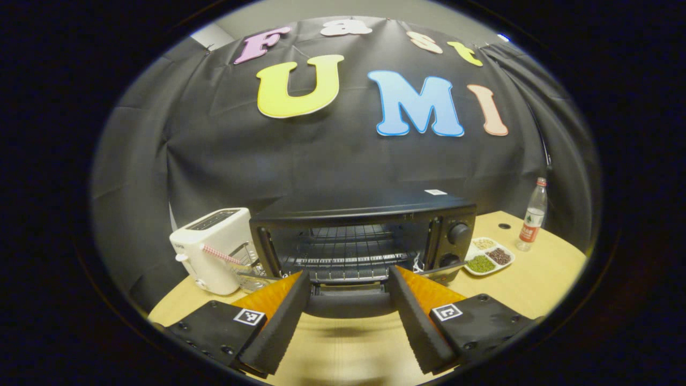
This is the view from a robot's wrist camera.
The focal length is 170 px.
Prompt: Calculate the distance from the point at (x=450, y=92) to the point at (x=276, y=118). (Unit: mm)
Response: The distance is about 687 mm.

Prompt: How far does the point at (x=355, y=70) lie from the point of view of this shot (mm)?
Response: 462 mm, roughly.

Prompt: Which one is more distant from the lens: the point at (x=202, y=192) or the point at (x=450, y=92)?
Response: Probably the point at (x=202, y=192).

